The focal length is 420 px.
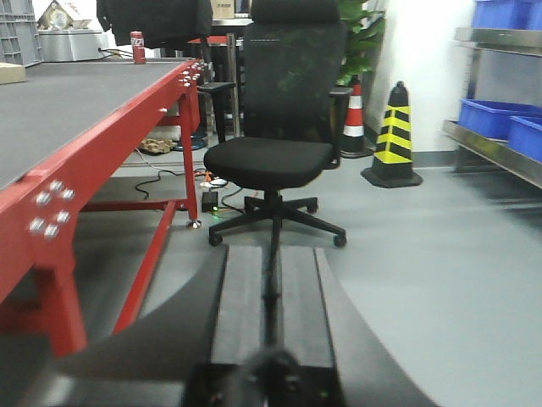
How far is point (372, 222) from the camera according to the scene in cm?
206.7

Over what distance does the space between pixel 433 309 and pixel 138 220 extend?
1399 mm

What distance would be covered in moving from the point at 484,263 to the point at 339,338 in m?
1.888

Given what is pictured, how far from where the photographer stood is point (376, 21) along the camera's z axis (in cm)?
288.7

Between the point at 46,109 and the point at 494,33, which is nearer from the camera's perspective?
the point at 46,109

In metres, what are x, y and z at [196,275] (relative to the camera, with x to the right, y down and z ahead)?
(-0.017, 0.024, 0.108)

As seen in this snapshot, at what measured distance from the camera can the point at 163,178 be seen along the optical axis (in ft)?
8.749

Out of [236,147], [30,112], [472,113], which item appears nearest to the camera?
[30,112]

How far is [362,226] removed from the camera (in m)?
2.029

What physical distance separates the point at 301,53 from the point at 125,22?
34.15 inches

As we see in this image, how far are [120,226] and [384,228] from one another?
1.281 m

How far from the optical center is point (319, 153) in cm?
166.6

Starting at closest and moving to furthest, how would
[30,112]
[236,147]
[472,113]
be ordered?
[30,112] < [236,147] < [472,113]

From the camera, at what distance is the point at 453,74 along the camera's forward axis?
2548 millimetres

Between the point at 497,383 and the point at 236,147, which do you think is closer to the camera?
the point at 497,383

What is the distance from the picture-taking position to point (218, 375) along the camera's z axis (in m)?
0.077

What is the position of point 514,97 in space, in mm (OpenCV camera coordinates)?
(1551, -529, 2591)

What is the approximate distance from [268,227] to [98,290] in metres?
0.815

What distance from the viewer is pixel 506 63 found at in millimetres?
2522

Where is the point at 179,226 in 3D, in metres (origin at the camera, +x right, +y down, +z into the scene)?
(-0.408, 0.214, 2.048)

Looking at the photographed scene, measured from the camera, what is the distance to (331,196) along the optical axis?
2.369 metres

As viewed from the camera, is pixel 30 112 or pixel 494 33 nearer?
pixel 30 112

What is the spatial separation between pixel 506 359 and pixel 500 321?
17.7 centimetres
